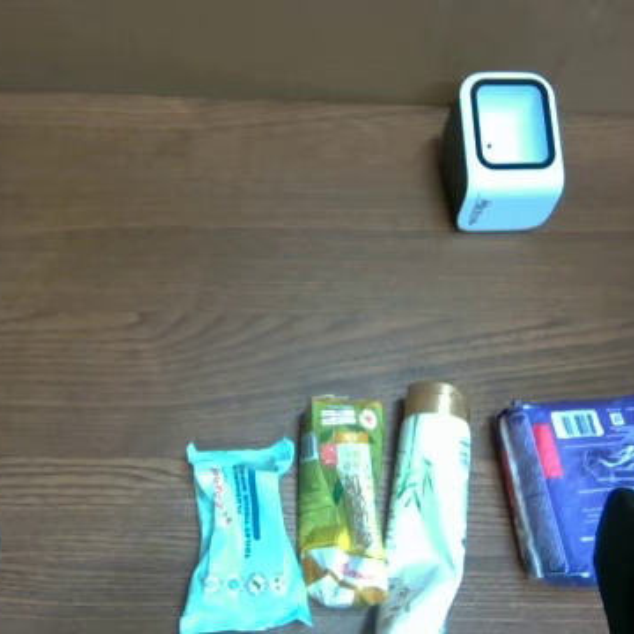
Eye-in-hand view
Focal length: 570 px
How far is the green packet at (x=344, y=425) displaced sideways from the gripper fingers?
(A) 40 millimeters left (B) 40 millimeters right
B
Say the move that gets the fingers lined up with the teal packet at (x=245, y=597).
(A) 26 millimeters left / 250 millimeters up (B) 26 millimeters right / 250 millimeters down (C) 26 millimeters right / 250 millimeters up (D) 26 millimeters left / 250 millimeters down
D
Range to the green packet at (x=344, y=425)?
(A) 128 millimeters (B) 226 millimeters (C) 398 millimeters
C
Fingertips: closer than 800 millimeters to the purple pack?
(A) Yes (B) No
A
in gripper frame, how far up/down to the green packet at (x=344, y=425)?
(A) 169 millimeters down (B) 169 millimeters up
A
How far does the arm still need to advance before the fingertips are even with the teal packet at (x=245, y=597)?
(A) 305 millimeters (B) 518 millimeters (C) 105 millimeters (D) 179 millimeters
D
